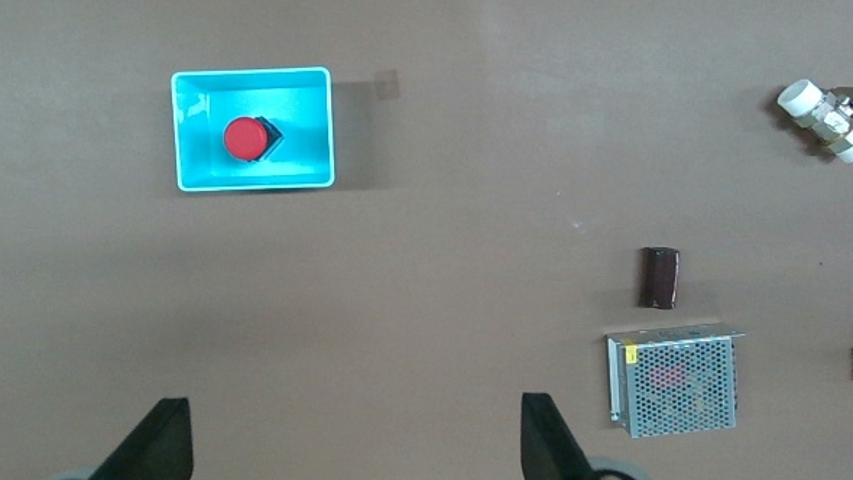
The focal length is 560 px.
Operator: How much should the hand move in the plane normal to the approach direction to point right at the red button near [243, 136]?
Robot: Left 12.6 centimeters; up 8.6 centimeters
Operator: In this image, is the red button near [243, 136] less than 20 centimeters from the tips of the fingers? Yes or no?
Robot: No
